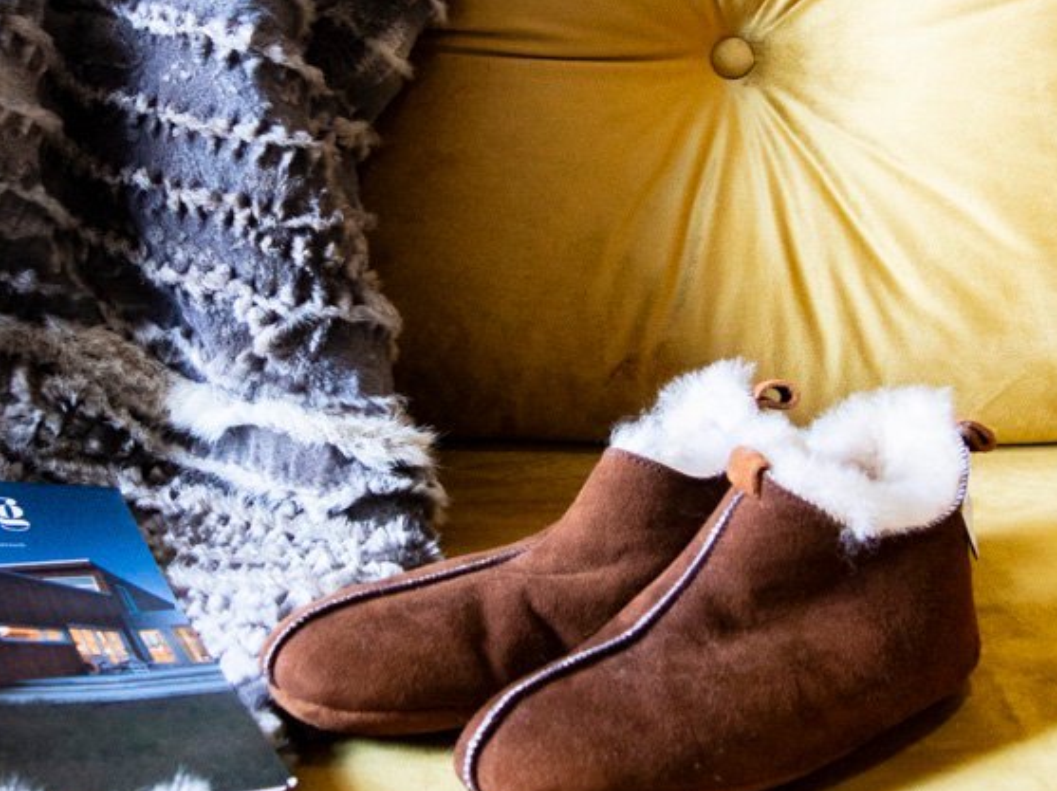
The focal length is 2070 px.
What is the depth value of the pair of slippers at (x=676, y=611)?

Approximately 34.9 inches.

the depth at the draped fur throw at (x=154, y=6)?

Looks like 42.1 inches.

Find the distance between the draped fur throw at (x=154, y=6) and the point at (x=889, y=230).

16.8 inches or so.

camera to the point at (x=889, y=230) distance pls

Somewhere near 45.9 inches.

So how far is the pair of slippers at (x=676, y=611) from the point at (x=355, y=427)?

I'd say 9.3 inches.

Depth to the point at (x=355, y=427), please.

Somewhere near 41.7 inches.

